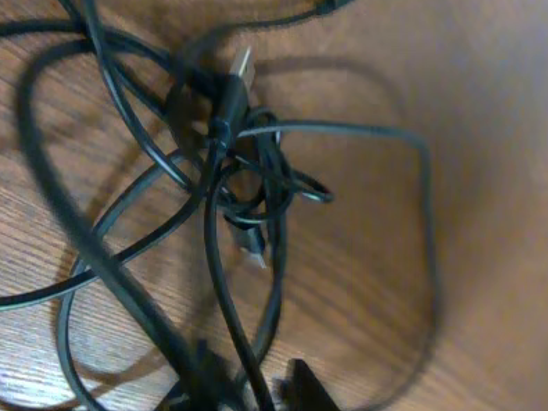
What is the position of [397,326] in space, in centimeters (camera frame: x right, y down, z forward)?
(7.5, 7.4, 27.5)

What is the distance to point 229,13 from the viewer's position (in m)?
0.156

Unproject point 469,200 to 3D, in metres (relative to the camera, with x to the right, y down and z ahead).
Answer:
(0.120, -0.003, 0.281)

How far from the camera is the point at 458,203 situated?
0.275 metres

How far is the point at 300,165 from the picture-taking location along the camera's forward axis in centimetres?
19.3

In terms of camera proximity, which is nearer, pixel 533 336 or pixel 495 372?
pixel 495 372

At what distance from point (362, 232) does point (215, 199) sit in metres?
0.094

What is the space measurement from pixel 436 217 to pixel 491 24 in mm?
107

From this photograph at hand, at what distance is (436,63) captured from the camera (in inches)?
8.93

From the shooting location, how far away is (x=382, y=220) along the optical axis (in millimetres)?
237

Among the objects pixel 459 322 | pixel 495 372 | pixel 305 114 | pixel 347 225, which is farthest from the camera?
pixel 495 372

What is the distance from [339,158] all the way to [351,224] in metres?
0.036

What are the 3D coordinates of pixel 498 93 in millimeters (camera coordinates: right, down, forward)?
(130, -65, 267)

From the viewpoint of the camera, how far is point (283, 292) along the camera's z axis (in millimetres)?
209

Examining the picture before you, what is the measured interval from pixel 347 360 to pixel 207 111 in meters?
0.167

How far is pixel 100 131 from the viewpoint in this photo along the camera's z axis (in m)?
0.141

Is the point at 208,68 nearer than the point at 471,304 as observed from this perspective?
Yes

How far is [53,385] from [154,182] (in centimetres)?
8.1

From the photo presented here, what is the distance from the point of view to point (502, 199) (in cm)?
30.5

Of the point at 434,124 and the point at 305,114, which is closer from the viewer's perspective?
the point at 305,114

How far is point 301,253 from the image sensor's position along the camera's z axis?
209 millimetres

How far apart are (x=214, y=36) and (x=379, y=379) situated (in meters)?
0.226

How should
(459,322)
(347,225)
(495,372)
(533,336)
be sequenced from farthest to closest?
1. (533,336)
2. (495,372)
3. (459,322)
4. (347,225)
